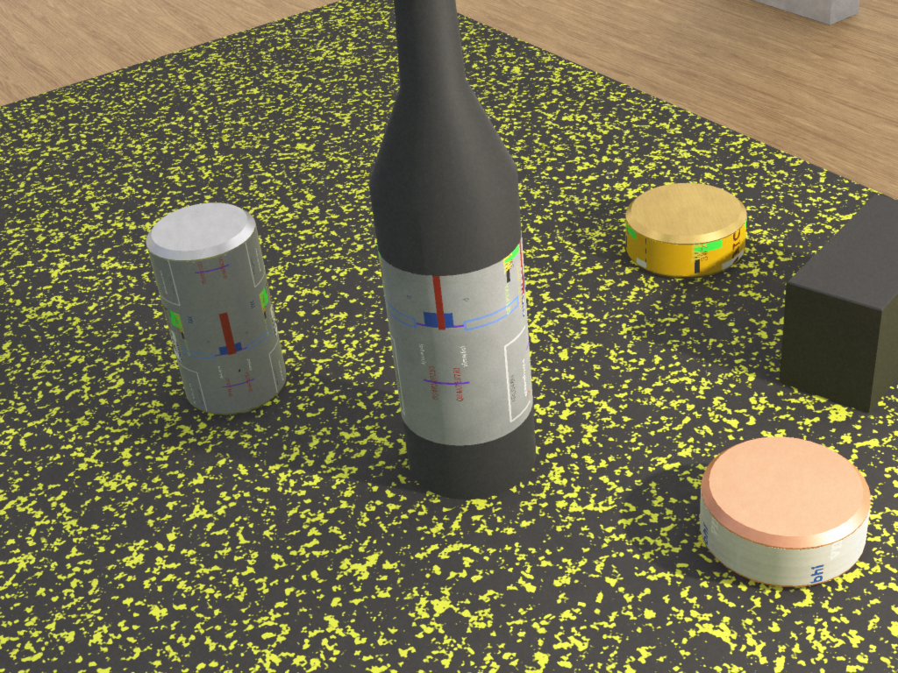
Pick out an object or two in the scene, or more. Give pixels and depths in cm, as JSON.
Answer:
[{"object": "can", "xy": [784, 511], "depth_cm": 62.7}]

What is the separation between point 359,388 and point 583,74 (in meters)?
0.509

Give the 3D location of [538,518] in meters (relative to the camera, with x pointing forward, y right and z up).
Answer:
(0.690, 0.049, -0.101)

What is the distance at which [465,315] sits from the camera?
0.637 metres

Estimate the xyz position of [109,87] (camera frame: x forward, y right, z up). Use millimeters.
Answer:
(1269, -346, 254)

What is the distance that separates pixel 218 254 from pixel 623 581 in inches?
11.64

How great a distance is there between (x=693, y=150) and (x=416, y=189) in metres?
0.494

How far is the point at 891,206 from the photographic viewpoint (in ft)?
2.586

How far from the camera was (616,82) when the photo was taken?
1.164 m

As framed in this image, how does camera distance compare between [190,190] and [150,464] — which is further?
[190,190]

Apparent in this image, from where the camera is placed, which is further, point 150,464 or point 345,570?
point 150,464

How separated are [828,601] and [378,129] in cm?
64.9

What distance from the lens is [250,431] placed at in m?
0.778

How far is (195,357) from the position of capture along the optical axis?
766 millimetres

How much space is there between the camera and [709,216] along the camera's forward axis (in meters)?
0.875

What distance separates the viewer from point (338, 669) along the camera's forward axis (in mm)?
615

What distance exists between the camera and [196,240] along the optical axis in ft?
2.409

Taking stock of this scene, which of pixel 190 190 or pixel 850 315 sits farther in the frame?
pixel 190 190
